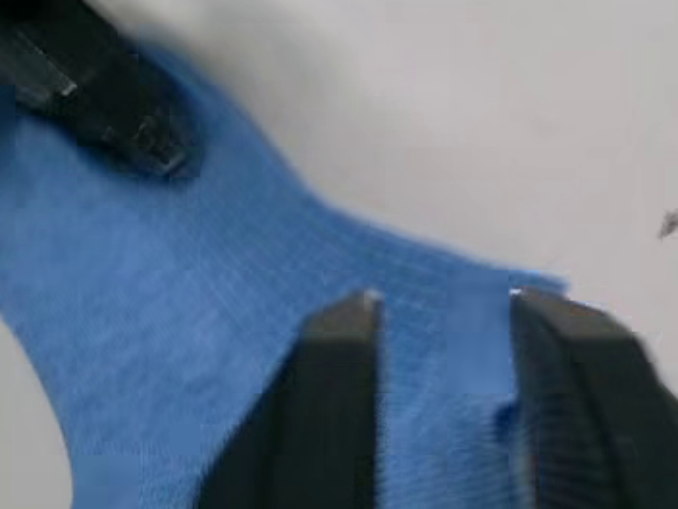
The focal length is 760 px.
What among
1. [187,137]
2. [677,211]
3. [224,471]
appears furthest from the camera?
[187,137]

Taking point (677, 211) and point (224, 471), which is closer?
point (224, 471)

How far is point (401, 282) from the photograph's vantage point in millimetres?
163

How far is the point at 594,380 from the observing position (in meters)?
0.072

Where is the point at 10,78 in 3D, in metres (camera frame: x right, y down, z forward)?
(-0.082, -0.044, 0.193)

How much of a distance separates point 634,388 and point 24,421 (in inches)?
5.96

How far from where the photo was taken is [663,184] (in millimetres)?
163

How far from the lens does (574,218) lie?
16.4 cm

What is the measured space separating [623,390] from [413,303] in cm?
8.9

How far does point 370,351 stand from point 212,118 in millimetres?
143

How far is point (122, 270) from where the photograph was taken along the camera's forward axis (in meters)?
0.190

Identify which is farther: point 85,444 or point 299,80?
point 299,80

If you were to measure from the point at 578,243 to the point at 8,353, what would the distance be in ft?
0.462

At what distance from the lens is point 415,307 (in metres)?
0.159

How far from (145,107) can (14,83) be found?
1.31 inches

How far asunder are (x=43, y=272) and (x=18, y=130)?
0.166 feet

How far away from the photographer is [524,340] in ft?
0.302

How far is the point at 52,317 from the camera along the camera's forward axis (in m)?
0.189

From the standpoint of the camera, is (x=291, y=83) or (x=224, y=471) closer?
(x=224, y=471)

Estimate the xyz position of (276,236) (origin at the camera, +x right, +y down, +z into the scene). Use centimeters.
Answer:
(-1.5, -0.4, 18.1)

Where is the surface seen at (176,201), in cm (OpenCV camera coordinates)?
(-4.1, -1.4, 19.6)

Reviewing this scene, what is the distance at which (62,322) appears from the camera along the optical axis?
187 millimetres

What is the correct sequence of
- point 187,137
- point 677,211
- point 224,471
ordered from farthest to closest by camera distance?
point 187,137, point 677,211, point 224,471
